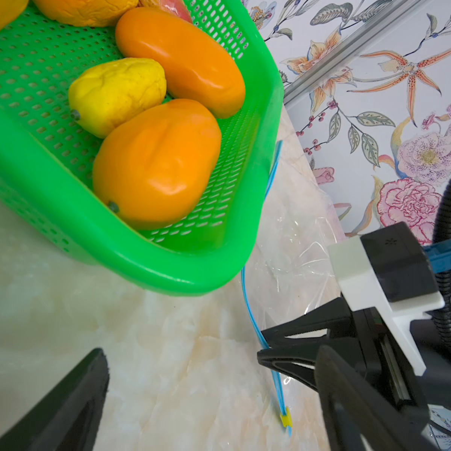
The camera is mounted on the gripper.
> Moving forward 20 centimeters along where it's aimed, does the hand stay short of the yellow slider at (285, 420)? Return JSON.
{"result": false}
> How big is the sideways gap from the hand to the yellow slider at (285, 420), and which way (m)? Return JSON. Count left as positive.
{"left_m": -0.070}
